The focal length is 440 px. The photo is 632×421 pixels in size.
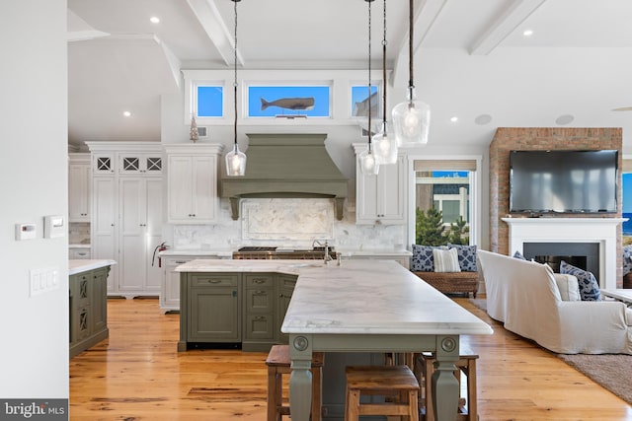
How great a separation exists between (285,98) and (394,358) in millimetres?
4463

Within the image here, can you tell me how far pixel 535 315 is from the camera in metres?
4.44

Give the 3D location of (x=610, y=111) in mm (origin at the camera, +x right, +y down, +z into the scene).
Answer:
(4421, -1481, 6578)

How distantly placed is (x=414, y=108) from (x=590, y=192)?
20.1 ft

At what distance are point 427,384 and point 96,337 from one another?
3.55m

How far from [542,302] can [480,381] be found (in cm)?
124

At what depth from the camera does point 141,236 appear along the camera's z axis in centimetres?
686

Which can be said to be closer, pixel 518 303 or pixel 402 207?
pixel 518 303

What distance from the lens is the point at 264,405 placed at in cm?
307

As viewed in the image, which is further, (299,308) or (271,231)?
(271,231)

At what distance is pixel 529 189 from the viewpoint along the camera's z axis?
22.7 feet

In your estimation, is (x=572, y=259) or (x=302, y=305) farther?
(x=572, y=259)

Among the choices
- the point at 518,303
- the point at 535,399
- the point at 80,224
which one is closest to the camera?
the point at 535,399

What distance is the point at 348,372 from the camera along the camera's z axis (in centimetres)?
214

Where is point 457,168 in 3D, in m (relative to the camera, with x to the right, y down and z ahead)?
(2.34, -0.70, 7.24)

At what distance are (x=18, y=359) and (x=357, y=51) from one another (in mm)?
5301

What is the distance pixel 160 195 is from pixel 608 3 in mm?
6164

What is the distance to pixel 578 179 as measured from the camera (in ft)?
22.7

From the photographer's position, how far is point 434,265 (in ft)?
22.2

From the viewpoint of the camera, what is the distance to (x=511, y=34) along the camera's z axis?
5008 mm

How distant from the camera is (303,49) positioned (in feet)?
19.4

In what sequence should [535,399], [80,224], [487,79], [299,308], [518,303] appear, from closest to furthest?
[299,308]
[535,399]
[518,303]
[487,79]
[80,224]

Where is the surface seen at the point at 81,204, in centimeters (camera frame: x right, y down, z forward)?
(-379, -10, 708)
